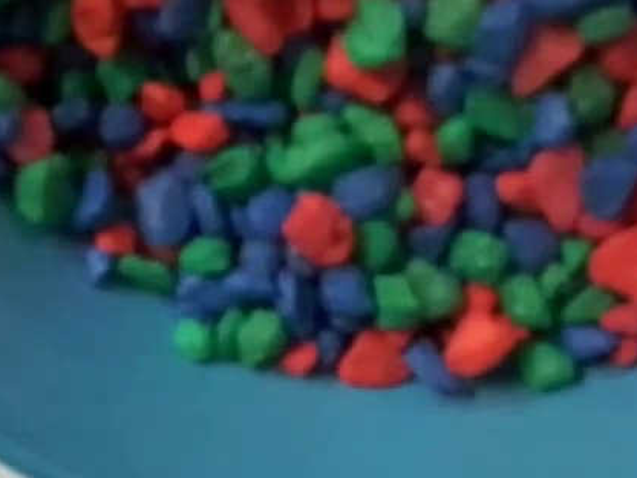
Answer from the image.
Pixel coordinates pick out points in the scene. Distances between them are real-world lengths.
Between the spot at (x=628, y=160) and the spot at (x=550, y=42), the distance is 0.018 metres.
The spot at (x=429, y=446) is at a depth of 0.135 metres.
From where the picture was taken, the spot at (x=628, y=160) is about 0.138 metres away.
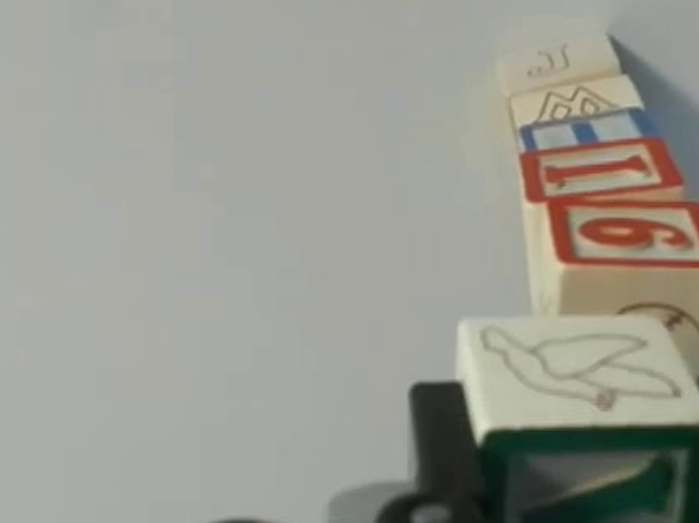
Between the spot at (x=459, y=468) and the spot at (x=437, y=125), the distance is 0.214 metres.
The stacked blocks located at (x=613, y=187) are at a depth of 0.227 metres.
From where the picture was taken, the spot at (x=242, y=232) is about 0.363 metres away.
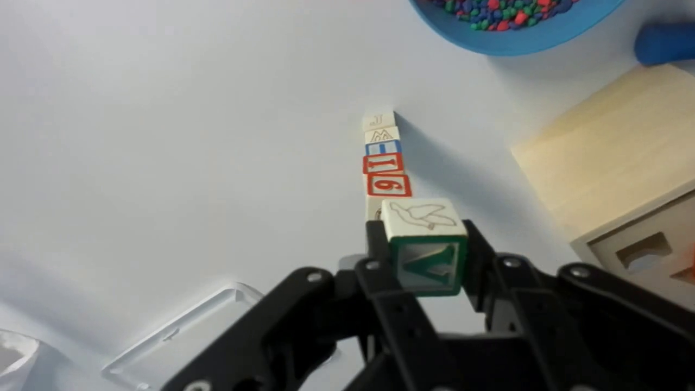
Between the spot at (x=158, y=282) and the small wooden square block located at (x=423, y=266), the distance is 0.488 metres.
The small wooden square block located at (x=423, y=266) is at a depth of 0.150 metres.
From where the picture was taken, the spot at (x=94, y=169) is about 0.429 metres away.
